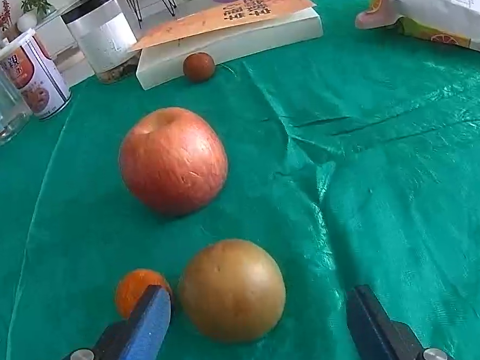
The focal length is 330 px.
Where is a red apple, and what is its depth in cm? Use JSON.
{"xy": [173, 168], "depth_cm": 17.9}
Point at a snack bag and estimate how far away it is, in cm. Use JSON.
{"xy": [452, 14], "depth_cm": 23.1}
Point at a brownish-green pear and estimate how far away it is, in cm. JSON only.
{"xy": [233, 290], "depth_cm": 13.1}
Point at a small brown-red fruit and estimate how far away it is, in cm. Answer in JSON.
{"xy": [199, 66], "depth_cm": 30.0}
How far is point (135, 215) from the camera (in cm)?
22.5
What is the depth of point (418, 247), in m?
0.159
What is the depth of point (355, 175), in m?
0.197
